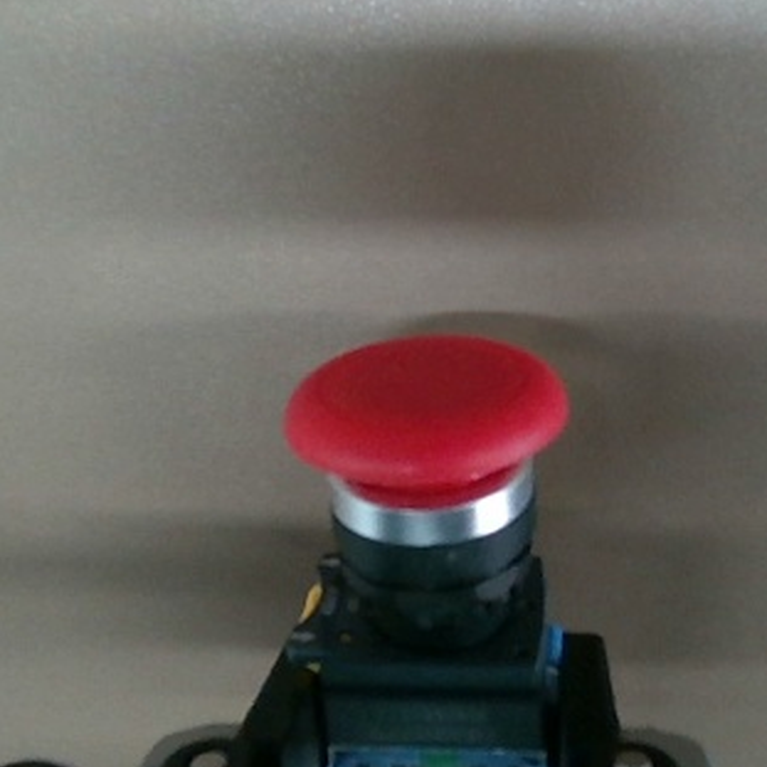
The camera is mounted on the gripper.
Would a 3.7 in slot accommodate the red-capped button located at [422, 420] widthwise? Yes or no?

Yes

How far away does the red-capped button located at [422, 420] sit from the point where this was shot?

13.1 cm

